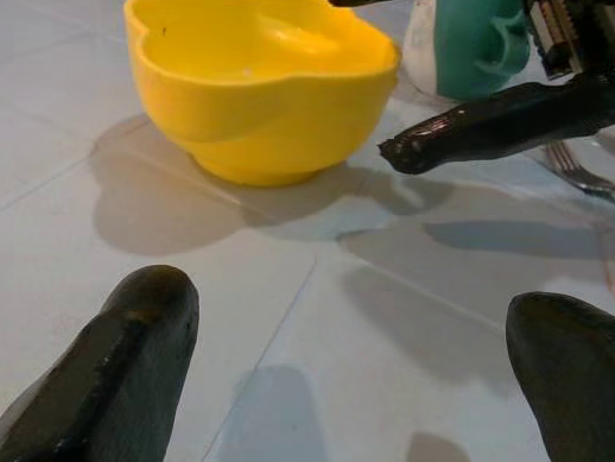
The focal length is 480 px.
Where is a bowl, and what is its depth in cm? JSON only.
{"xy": [283, 49], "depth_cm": 24.1}
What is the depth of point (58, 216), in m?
0.167
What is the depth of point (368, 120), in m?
0.196
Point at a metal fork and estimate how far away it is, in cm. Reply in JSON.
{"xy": [564, 162], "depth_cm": 25.8}
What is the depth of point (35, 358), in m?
0.124
